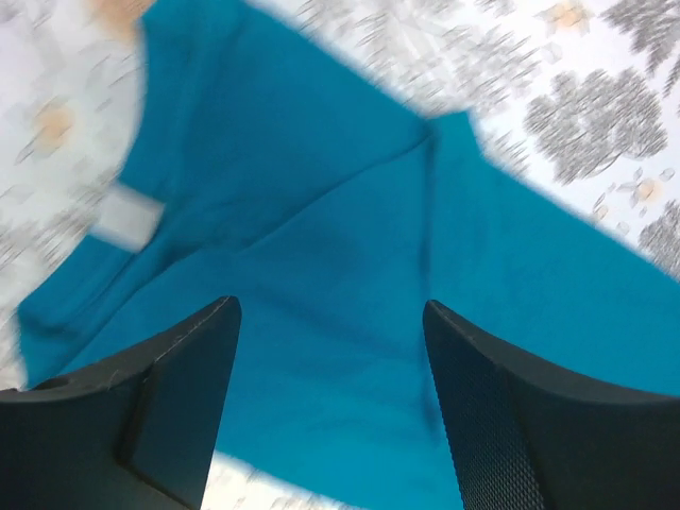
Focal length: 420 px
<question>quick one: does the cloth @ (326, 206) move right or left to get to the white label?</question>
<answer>Left.</answer>
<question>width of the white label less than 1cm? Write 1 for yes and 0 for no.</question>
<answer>0</answer>
